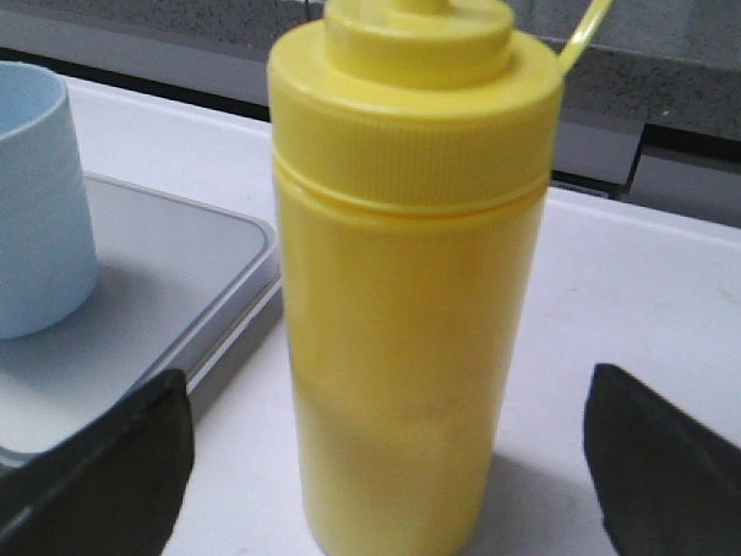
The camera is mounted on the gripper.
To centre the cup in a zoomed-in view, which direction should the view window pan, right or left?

Left.

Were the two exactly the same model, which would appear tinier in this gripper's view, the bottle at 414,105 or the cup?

The cup.

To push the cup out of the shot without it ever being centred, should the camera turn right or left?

Right.

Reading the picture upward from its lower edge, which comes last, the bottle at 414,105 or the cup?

The bottle.

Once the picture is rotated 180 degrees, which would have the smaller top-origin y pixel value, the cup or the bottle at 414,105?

The cup.

